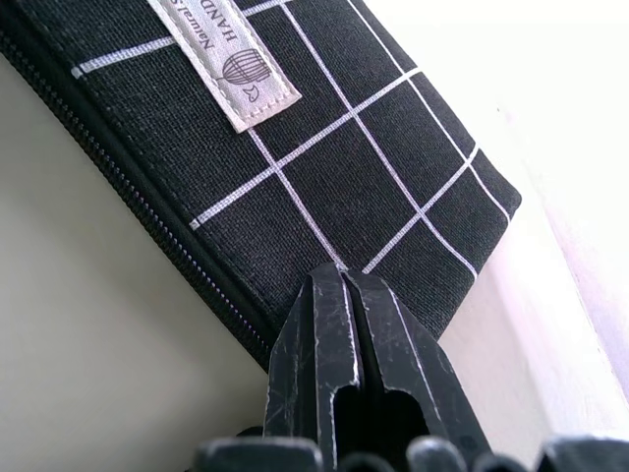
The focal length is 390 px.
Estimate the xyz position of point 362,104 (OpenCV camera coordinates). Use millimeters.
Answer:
(17, -42, 125)

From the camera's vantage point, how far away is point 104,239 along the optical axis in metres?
0.09

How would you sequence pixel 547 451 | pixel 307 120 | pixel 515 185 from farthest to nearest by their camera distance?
1. pixel 515 185
2. pixel 307 120
3. pixel 547 451

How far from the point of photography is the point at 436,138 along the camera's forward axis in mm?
140

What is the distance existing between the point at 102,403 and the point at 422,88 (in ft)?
0.45

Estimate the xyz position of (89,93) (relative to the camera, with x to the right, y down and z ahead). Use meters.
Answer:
(-0.046, -0.030, 0.081)

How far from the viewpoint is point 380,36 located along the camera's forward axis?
140 mm

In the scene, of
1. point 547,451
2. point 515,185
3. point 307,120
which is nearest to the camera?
point 547,451

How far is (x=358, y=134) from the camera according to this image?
0.12 meters

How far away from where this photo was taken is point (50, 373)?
75 mm

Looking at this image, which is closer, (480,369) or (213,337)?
(213,337)

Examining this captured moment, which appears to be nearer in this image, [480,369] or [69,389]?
[69,389]

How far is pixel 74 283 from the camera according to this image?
0.08 meters

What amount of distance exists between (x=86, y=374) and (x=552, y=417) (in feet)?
0.51

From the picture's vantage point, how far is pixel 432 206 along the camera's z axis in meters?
0.13

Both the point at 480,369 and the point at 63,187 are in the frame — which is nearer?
the point at 63,187

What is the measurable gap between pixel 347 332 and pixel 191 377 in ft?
0.13

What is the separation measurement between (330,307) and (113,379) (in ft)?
0.16

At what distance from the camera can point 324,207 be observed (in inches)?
4.19

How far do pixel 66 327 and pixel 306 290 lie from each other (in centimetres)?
5.0

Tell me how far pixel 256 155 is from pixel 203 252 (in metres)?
0.03

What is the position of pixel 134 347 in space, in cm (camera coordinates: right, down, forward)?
(-3.8, 2.4, 8.3)

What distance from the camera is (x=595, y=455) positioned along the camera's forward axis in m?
0.04
